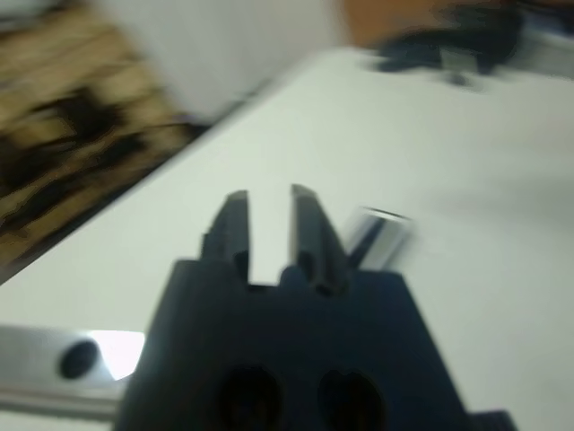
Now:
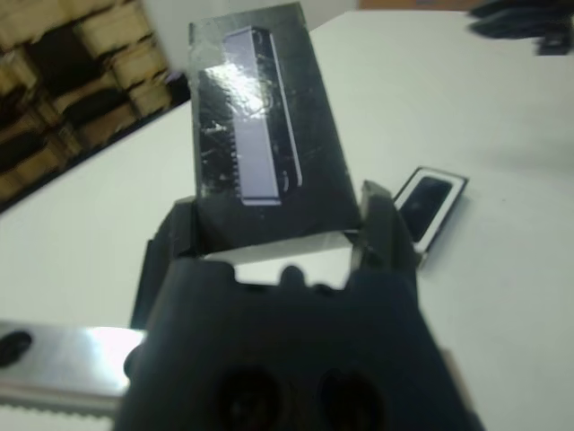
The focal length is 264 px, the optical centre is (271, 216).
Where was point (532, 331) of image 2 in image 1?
[450, 356]
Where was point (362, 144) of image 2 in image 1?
[334, 183]
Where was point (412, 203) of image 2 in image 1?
[362, 239]
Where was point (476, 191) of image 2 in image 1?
[423, 226]
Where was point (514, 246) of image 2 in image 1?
[447, 277]
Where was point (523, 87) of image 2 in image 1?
[487, 119]
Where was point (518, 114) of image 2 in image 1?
[477, 148]
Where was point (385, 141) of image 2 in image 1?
[353, 180]
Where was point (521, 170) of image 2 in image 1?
[468, 203]
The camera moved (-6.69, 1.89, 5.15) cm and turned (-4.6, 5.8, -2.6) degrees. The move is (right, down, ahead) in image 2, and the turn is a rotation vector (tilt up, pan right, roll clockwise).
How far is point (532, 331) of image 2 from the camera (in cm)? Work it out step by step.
Same point in image 1: (450, 356)
Lens distortion: too large to triangulate
Estimated depth ≈ 18.0 cm
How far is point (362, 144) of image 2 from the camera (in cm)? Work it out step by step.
Same point in image 1: (334, 183)
Lens distortion: small
With the camera's turn undone = (334, 183) rotated by (4.6, -5.8, 2.6) degrees = (309, 164)
Parallax in x = 309 − 362 = -53 px
Pixels from centre = 309 − 271 = 38 px
Depth = (focal length × move right − pixels from centre × move ahead) / parallax = (264 × (-6.69) − 38 × 5.15) / (-53) = (-1766.16 − 195.7) / (-53) = -1961.86 / (-53) = 37.0 cm
